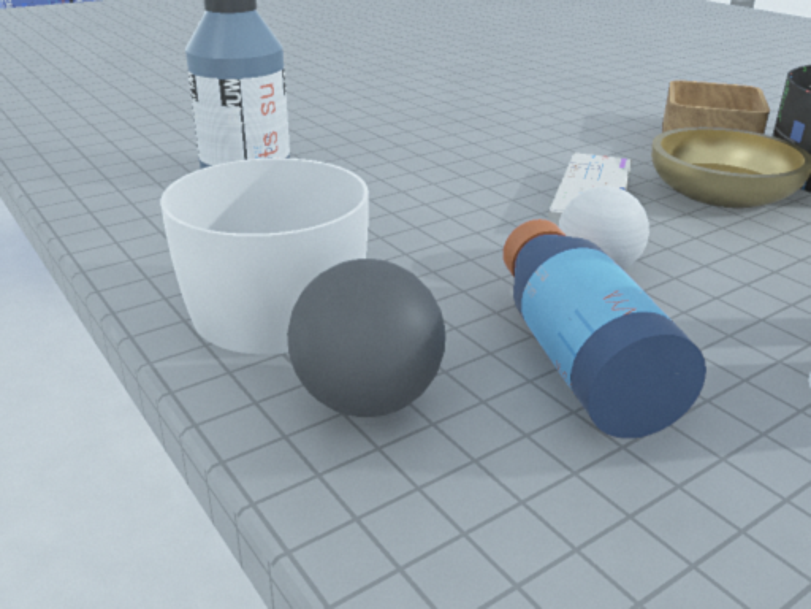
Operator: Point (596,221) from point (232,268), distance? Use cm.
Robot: 17
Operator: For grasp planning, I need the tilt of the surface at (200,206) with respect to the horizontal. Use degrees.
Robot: 87
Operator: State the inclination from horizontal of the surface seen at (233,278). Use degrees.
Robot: 87
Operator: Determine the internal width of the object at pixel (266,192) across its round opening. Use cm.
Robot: 8
